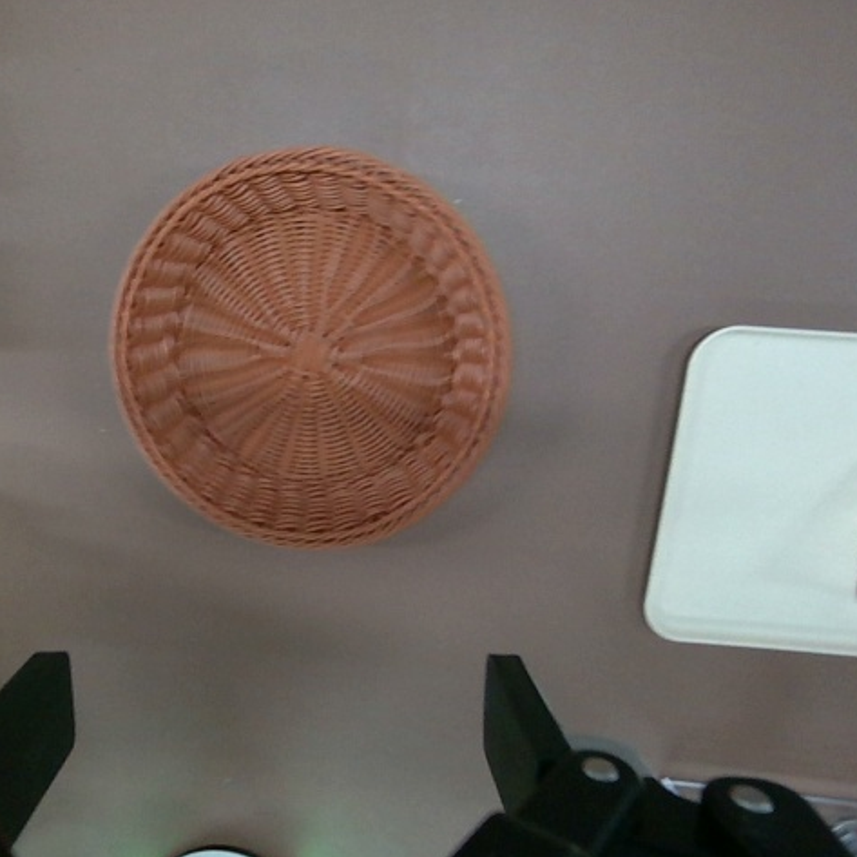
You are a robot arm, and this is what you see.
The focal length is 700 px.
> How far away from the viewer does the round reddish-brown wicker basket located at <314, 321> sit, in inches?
approx. 21.5 in
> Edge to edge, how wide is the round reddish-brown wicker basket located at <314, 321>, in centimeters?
approx. 28.7 cm
